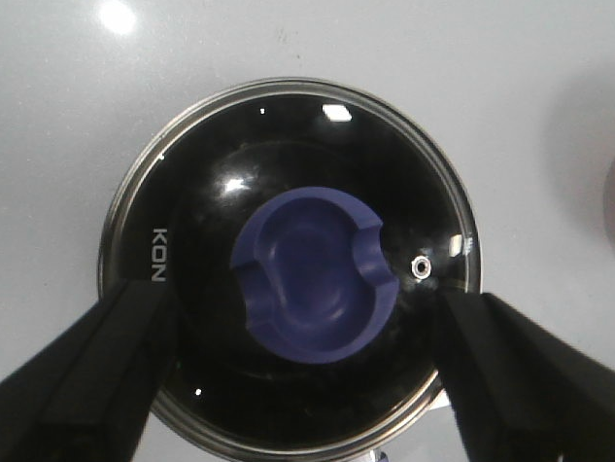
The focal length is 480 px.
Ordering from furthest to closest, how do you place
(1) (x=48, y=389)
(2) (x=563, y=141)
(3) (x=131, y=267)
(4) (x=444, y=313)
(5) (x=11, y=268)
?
(2) (x=563, y=141) > (5) (x=11, y=268) > (3) (x=131, y=267) > (4) (x=444, y=313) > (1) (x=48, y=389)

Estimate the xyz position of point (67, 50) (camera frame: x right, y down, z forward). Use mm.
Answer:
(-149, -113, 295)

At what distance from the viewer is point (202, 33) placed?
304mm

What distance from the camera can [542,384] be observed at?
0.263ft

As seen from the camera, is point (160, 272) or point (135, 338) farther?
point (160, 272)

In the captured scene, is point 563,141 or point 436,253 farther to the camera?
point 563,141

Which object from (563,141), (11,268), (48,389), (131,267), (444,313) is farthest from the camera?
(563,141)

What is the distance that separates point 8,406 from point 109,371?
0.014m

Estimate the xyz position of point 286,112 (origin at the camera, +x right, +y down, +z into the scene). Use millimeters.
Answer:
(-10, -57, 229)

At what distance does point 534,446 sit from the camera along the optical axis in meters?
0.074

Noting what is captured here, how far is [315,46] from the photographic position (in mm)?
313

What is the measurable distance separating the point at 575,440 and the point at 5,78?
0.337 m

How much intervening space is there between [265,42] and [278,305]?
20.4 cm

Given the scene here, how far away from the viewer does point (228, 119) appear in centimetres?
22.2

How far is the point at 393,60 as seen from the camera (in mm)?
320

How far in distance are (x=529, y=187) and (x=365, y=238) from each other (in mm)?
204

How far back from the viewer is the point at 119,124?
0.298m

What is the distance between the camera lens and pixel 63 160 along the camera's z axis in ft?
0.966

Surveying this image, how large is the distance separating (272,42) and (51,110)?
0.144 metres

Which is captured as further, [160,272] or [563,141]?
[563,141]

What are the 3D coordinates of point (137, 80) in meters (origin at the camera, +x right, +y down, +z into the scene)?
(-0.108, -0.095, 0.299)

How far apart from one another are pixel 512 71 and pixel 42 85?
0.308m

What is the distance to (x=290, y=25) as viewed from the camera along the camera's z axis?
1.022 ft
